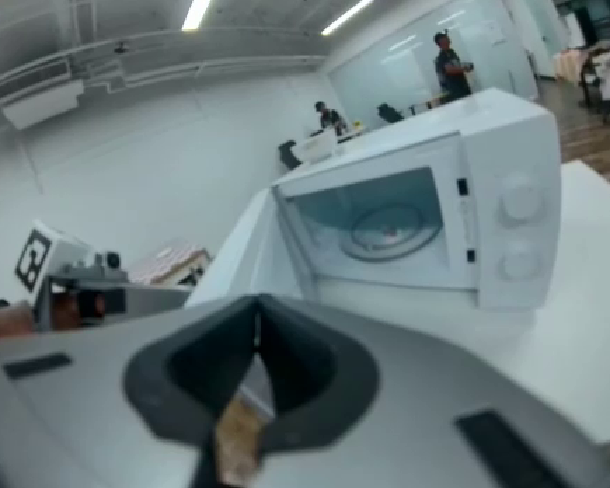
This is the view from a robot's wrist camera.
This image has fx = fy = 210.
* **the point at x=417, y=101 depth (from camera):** 388 cm.
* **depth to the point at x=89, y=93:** 140 cm.
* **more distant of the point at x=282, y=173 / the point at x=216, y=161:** The point at x=282, y=173.
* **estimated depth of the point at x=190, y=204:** 265 cm.
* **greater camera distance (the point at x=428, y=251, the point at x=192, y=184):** The point at x=192, y=184.
